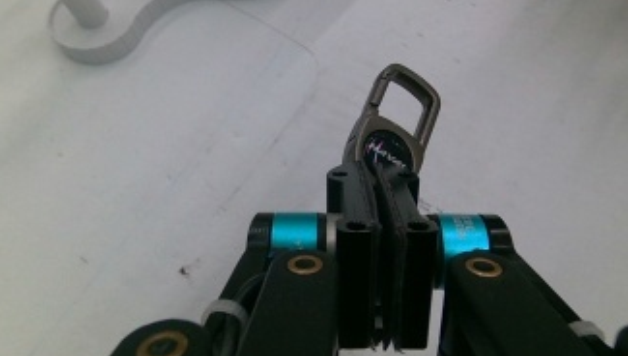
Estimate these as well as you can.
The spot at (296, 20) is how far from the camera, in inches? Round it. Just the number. 12
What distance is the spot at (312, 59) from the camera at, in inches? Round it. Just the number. 11
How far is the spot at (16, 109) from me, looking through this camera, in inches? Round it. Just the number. 11
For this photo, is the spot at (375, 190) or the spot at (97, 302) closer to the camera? spot at (375, 190)
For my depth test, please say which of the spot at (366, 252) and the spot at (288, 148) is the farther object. spot at (288, 148)
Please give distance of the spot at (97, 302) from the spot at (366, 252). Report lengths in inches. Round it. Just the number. 8
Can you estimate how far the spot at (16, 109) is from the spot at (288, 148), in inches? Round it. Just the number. 7
